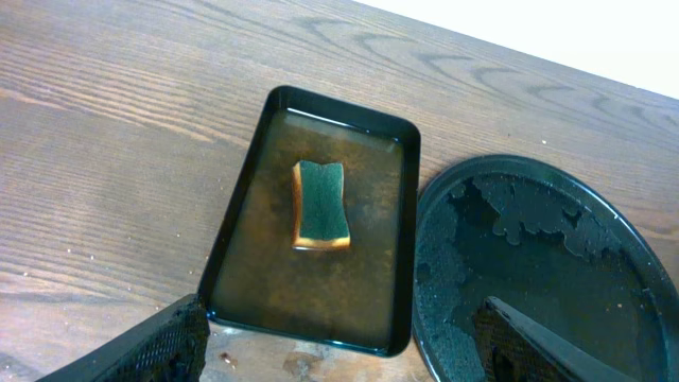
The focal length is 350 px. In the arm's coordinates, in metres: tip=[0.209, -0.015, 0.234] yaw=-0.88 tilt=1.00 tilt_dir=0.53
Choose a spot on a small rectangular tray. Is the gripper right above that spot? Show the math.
Small rectangular tray: at (326, 297)
Where the gripper would land: (271, 363)
Offset right in the picture ~ 0.046 m
Offset up in the picture ~ 0.059 m
Picture right, in the arm's axes = (cos(yaw), sin(yaw)) = (cos(-0.88), sin(-0.88)) = (0.637, -0.771)
Picture up, in the arm's axes = (-sin(yaw), cos(yaw)) = (0.771, 0.637)
Move = offset right * picture right + offset up * picture up = 0.046 * (0.637, -0.771) + 0.059 * (0.771, 0.637) = (0.075, 0.002) m
Target = tip + move = (0.209, -0.015) + (0.075, 0.002) = (0.284, -0.013) m
Length of the move = sqrt(0.075**2 + 0.002**2) = 0.075 m
Lined up (within 0.02 m)? 0.075 >= 0.02, so no
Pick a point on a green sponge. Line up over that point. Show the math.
Green sponge: at (321, 227)
Where the gripper would land: (271, 363)
Offset right in the picture ~ 0.033 m
Offset up in the picture ~ 0.119 m
Picture right, in the arm's axes = (cos(yaw), sin(yaw)) = (cos(-0.88), sin(-0.88)) = (0.637, -0.771)
Picture up, in the arm's axes = (-sin(yaw), cos(yaw)) = (0.771, 0.637)
Move = offset right * picture right + offset up * picture up = 0.033 * (0.637, -0.771) + 0.119 * (0.771, 0.637) = (0.113, 0.050) m
Target = tip + move = (0.209, -0.015) + (0.113, 0.050) = (0.322, 0.035) m
Length of the move = sqrt(0.113**2 + 0.050**2) = 0.124 m
Lined up before the move (within 0.02 m)? 0.124 >= 0.02, so no
